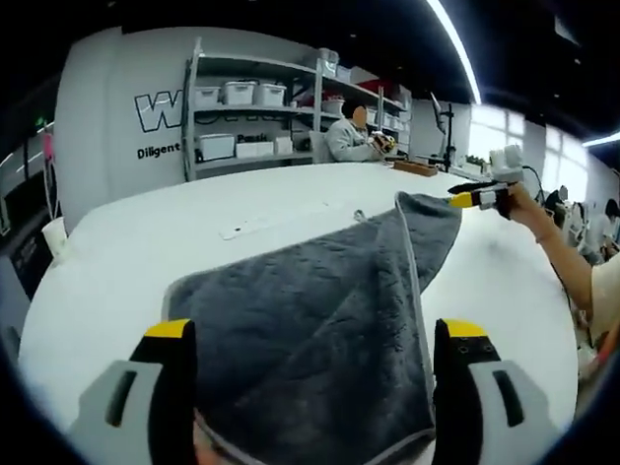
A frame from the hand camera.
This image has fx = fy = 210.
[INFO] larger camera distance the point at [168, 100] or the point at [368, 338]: The point at [168, 100].
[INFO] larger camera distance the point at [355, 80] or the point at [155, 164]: The point at [355, 80].
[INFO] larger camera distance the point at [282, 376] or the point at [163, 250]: The point at [163, 250].
